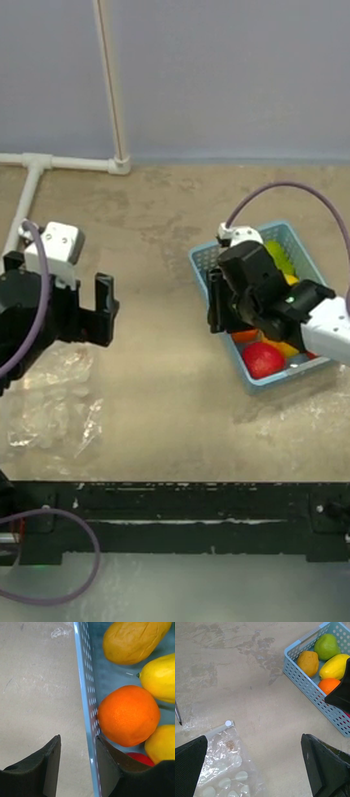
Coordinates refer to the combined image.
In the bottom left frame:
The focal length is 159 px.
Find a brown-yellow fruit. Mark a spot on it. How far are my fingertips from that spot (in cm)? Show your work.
Where the fingertips would meet: at (78, 739), depth ≈ 14.8 cm
Brown-yellow fruit: at (134, 640), depth ≈ 18.0 cm
Forward = object depth - fingertip depth = 18.0 - 14.8 = 3.2 cm
Right of the fingertips ≈ 6.4 cm
Down from the fingertips ≈ -10.8 cm
Total distance = √(forward² + right² + down²) = √(3.2² + 6.4² + (-10.8)²) = 13.0 cm
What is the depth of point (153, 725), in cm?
17.8
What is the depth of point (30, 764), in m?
0.078
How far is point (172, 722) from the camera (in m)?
0.229
